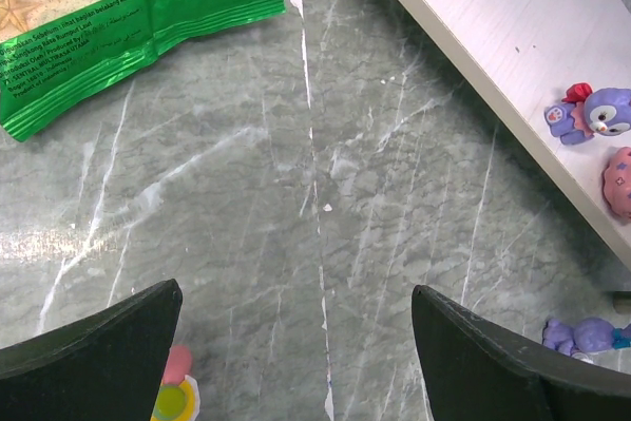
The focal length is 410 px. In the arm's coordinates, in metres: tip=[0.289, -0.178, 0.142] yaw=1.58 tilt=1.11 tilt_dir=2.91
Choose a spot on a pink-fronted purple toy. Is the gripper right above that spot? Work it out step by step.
Pink-fronted purple toy: pixel (626, 183)
Going straight down, the gripper lands at: (215, 301)
Error right in the picture ~ 0.287 m
Error up in the picture ~ 0.093 m
Picture right, in the arm's axes = (cos(yaw), sin(yaw)) = (cos(1.58), sin(1.58)) = (-0.009, 1.000)
Picture up, in the arm's axes = (-sin(yaw), cos(yaw)) = (-1.000, -0.009)
Move = error right * picture right + error up * picture up = 0.287 * (-0.009, 1.000) + 0.093 * (-1.000, -0.009) = (-0.096, 0.286) m
Target = tip + move = (0.289, -0.178) + (-0.096, 0.286) = (0.193, 0.108) m
Length of the move = sqrt((-0.096)**2 + 0.286**2) = 0.302 m
Lined up (within 0.02 m)? 0.302 >= 0.02, so no
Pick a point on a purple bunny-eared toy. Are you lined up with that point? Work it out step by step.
Purple bunny-eared toy: pixel (593, 336)
Going straight down, the gripper lands at: (215, 301)
Error right in the picture ~ 0.296 m
Error up in the picture ~ -0.023 m
Picture right, in the arm's axes = (cos(yaw), sin(yaw)) = (cos(1.58), sin(1.58)) = (-0.009, 1.000)
Picture up, in the arm's axes = (-sin(yaw), cos(yaw)) = (-1.000, -0.009)
Move = error right * picture right + error up * picture up = 0.296 * (-0.009, 1.000) + (-0.023) * (-1.000, -0.009) = (0.020, 0.296) m
Target = tip + move = (0.289, -0.178) + (0.020, 0.296) = (0.309, 0.118) m
Length of the move = sqrt(0.020**2 + 0.296**2) = 0.297 m
Lined up (within 0.02 m)? 0.297 >= 0.02, so no
